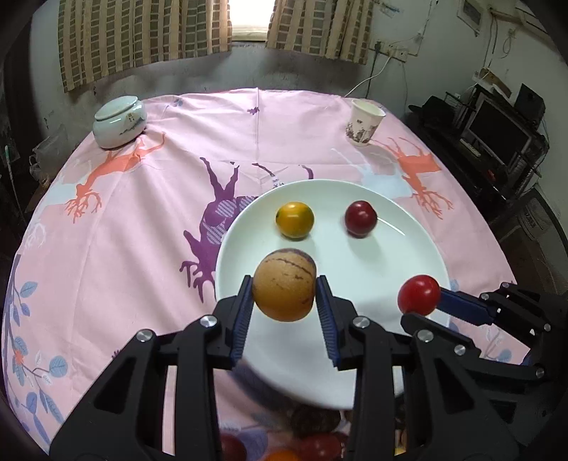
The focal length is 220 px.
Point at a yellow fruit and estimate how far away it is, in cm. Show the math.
Position in the image: (295, 220)
Edges: (284, 237), (304, 203)
Apparent size = sqrt((304 - 284)^2 + (237 - 203)^2) = 39 px
Real size: about 4.1 cm
Depth = focal length * real size / apparent size = 220 * 4.1 / 39 = 23.1 cm
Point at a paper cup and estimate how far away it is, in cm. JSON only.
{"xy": [364, 126], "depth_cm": 36.9}
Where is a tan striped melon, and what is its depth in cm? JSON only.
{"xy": [284, 285], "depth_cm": 10.1}
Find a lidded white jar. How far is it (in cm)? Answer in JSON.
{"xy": [119, 122], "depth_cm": 30.8}
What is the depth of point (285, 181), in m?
0.309
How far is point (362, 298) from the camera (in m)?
0.210
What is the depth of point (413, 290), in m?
0.117
